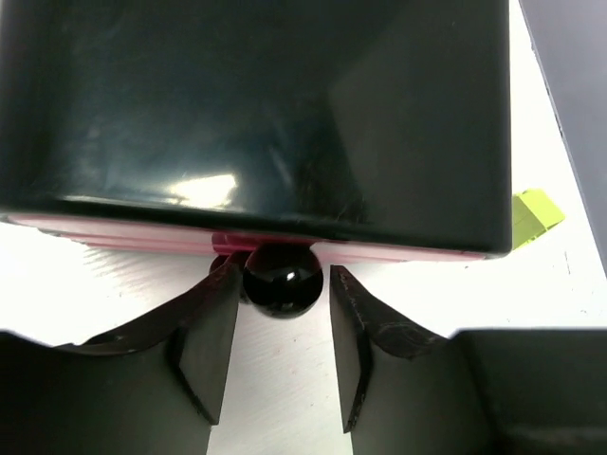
If arms enter from the left and right edges of the photo and the nearer arm always does the grasp, should the right arm take the lime-yellow block at pixel (536,213)? yes
In a left-right flipped copy of this image, is the lime-yellow block at pixel (536,213) to the right or left of the gripper? left
If the arm drove the camera straight at either of the lime-yellow block at pixel (536,213) or the black knob at pixel (283,272) at the same speed, which would leave more time to stop before impact? the lime-yellow block
If an editor dragged the two together until they overlapped, respecting occlusion by depth, which of the black knob at pixel (283,272) or the lime-yellow block at pixel (536,213) would stay fully visible? the black knob
